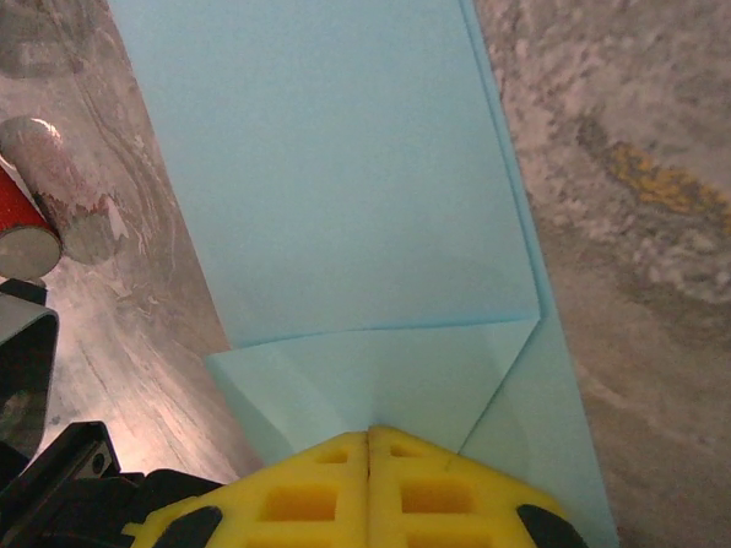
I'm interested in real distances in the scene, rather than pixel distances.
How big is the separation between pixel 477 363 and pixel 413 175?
2.9cm

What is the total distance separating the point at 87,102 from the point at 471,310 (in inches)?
6.88

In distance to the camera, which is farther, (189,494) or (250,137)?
(189,494)

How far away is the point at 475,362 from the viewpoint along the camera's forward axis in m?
0.071

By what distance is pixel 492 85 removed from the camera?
2.20 inches

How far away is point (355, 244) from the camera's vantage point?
3.31 inches

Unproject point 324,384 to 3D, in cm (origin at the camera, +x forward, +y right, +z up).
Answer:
(10.5, -0.9, -2.4)

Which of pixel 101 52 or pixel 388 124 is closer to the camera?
pixel 388 124

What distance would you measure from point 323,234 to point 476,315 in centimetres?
3.5

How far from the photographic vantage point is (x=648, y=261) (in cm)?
4.9

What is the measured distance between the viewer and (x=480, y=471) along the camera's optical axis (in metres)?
0.073

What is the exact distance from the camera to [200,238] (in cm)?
13.3

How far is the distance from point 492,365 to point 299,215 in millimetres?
47

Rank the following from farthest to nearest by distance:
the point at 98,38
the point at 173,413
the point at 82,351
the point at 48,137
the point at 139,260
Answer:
1. the point at 82,351
2. the point at 48,137
3. the point at 173,413
4. the point at 139,260
5. the point at 98,38

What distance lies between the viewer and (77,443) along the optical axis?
147 mm

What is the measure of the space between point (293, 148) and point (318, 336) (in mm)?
39

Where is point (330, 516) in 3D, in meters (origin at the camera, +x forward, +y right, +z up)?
(0.072, -0.005, -0.037)

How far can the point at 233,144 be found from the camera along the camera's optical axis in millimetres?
106

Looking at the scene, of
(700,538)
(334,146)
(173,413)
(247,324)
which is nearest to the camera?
(700,538)

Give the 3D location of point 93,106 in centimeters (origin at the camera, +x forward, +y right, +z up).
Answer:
(17.3, -9.9, 6.1)

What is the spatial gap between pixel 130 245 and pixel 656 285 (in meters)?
0.184

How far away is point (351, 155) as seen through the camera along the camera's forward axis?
0.078 metres

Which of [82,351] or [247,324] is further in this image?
[82,351]
